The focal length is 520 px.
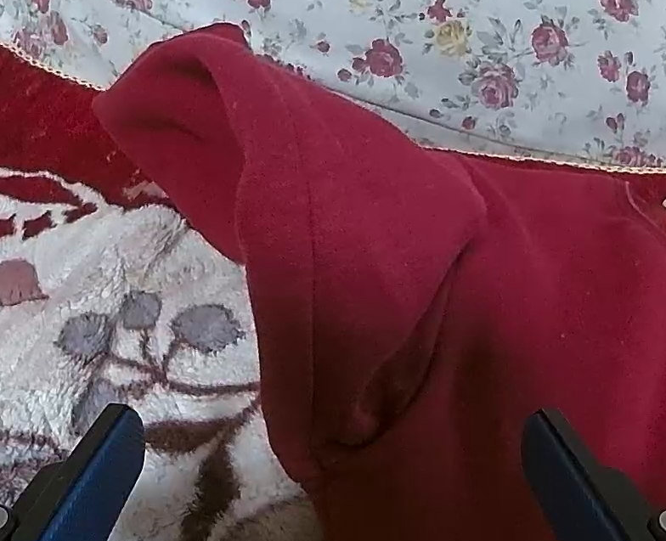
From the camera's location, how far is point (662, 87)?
0.285 m

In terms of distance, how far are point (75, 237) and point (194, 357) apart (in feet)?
0.382

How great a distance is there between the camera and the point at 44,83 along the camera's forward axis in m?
0.334

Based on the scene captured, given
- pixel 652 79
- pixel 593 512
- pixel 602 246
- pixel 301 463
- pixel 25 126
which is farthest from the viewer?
pixel 25 126

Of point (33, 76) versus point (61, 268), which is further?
point (33, 76)

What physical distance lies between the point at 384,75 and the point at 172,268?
192 mm

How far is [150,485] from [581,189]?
0.820 ft

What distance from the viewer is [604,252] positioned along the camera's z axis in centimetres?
21.3

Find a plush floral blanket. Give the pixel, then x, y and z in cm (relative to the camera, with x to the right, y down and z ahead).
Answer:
(1, 320), at (-15.5, 2.3, 20.8)

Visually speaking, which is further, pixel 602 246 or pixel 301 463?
pixel 602 246

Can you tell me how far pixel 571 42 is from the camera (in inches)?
11.40

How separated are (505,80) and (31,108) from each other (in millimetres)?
329

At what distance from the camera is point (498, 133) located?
1.068 feet

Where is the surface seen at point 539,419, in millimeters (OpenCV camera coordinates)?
(44, 32, 102)

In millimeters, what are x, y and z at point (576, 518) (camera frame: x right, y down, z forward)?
(45, 45, 81)

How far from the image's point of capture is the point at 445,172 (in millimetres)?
157

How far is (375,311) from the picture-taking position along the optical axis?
130mm

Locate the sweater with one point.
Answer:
(595, 405)

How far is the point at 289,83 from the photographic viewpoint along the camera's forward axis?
13.6 cm
